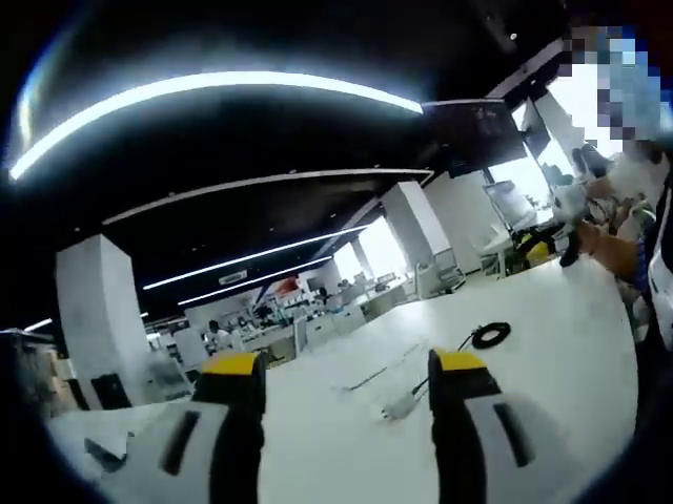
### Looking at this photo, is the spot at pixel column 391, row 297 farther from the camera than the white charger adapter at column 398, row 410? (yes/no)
yes

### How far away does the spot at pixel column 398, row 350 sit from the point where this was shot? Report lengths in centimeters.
62.0 cm

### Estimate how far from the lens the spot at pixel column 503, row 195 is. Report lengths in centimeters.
81.0 cm

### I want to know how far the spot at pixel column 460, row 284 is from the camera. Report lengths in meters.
3.664 m

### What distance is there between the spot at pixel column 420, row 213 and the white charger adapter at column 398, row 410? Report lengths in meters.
4.718 m

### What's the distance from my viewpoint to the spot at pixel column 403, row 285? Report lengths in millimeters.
3213 mm

